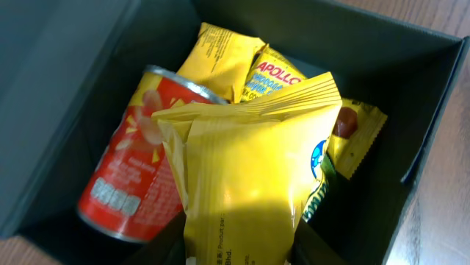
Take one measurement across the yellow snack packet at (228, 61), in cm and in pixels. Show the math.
True size ≈ 4.4 cm
Endpoints: (195, 45), (247, 71)
Apparent size = √((247 - 195)² + (71 - 45)²) = 58 px
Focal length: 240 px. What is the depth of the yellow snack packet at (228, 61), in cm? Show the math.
Distance = focal length · true size / apparent size = 240 · 4.4 / 58 = 18.2 cm
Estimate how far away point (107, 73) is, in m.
0.15
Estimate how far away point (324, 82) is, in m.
0.08
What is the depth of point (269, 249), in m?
0.07
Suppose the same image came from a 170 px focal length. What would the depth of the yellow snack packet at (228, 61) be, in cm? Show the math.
Distance = focal length · true size / apparent size = 170 · 4.4 / 58 = 12.9 cm
